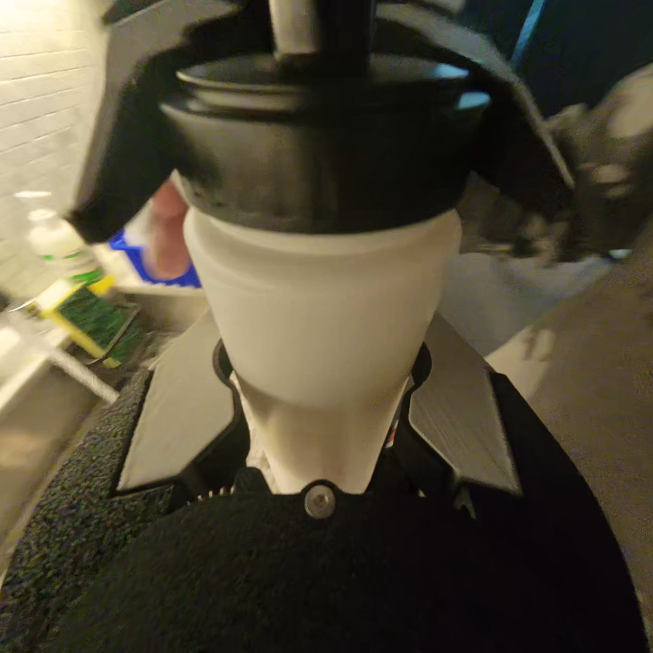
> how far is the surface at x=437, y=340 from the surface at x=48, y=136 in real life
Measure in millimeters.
Around 850 millimetres
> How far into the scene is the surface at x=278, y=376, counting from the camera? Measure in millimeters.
Around 76 millimetres
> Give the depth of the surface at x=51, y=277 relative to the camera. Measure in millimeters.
Around 581 millimetres
